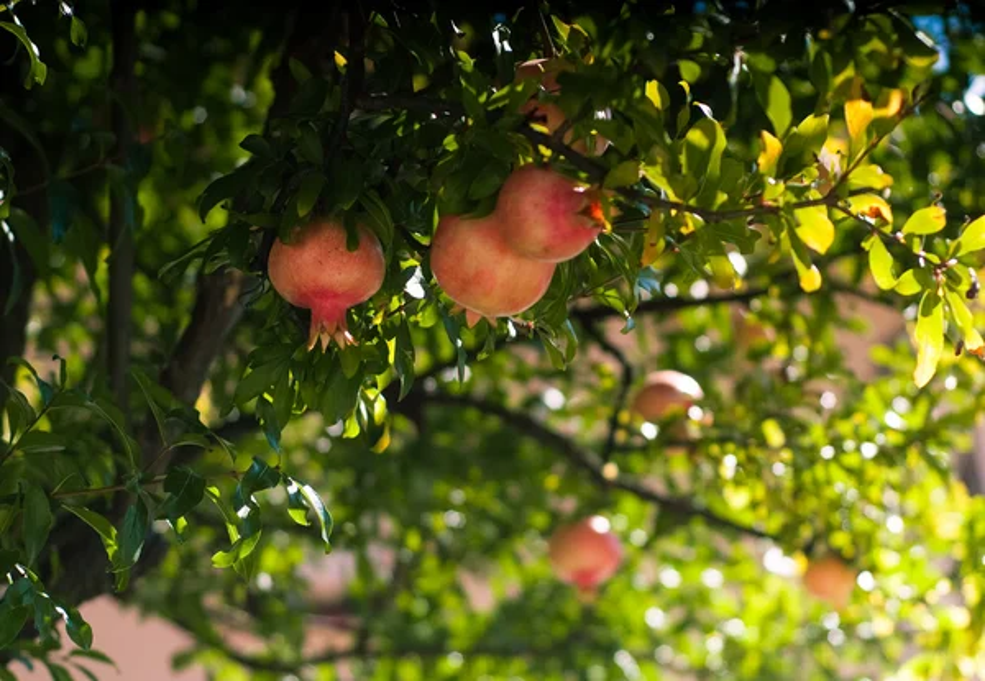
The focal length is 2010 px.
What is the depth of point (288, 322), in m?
1.518
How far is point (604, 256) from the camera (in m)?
1.488
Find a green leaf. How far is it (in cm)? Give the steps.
Position in the image: (928, 338)
Endpoints: (923, 386), (933, 292)
Size in the image = sqrt((933 - 923)**2 + (386 - 292)**2) = 95 px
Physical size ~ 6.6 cm
Distance = focal length * physical size / size in the image = 2010 * 6.6 / 95 = 139.6 cm
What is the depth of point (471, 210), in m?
1.354
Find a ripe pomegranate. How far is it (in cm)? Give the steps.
Position in the image: (327, 276)
Endpoints: (322, 222), (327, 347)
Size in the image = sqrt((327 - 322)**2 + (347 - 222)**2) = 125 px
Physical size ~ 8.5 cm
Distance = focal length * physical size / size in the image = 2010 * 8.5 / 125 = 136.7 cm
